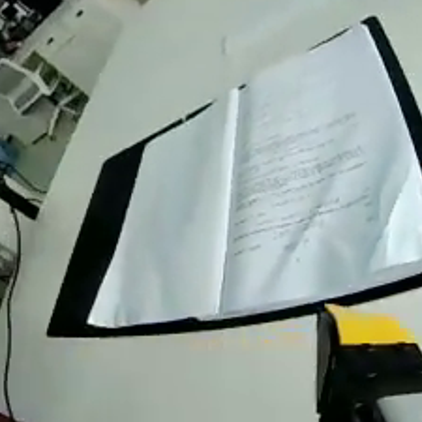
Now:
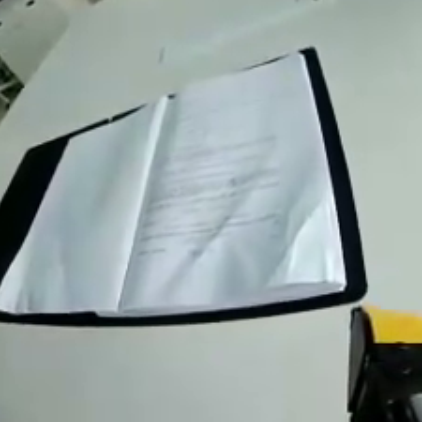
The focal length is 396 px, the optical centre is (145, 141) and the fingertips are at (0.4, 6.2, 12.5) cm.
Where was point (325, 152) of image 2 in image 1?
[406, 125]
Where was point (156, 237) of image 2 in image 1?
[249, 234]
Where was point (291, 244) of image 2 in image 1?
[386, 225]
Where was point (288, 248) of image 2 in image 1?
[384, 230]
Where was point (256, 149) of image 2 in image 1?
[336, 130]
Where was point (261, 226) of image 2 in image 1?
[353, 210]
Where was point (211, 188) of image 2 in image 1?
[296, 177]
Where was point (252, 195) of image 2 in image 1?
[339, 180]
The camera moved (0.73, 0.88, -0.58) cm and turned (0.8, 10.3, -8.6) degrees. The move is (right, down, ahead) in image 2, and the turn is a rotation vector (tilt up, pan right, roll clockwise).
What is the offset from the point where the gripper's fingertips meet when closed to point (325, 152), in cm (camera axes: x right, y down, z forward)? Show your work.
Same point in image 1: (406, 125)
Lens distortion: too large to triangulate
Estimated depth ≈ 31.9 cm
Right of the camera ≈ 15.6 cm
Down from the camera ≈ 1.0 cm
Offset = (right, down, depth) − fingertips = (15.6, 1.0, 31.9) − (0.4, 6.2, 12.5) = (15.2, -5.2, 19.4) cm
Between the fingers? no
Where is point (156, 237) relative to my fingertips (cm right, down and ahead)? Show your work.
Same point in image 1: (249, 234)
Lens distortion: small
Corrected for the turn = (249, 234) rotated by (-0.8, -10.3, 8.6) degrees = (161, 246)
Shift in y = 246 − 237 = 9 px, too small to triangulate
Estimated depth ≈ 35.4 cm
Right of the camera = (x − centre x) × depth / focal length = (156 − 145) × 35.4 / 396 = 1.0 cm
Down from the camera = (y − centre y) × depth / focal length = (237 − 141) × 35.4 / 396 = 8.6 cm
Offset = (right, down, depth) − fingertips = (1.0, 8.6, 35.4) − (0.4, 6.2, 12.5) = (0.6, 2.4, 22.9) cm
Between the fingers? no
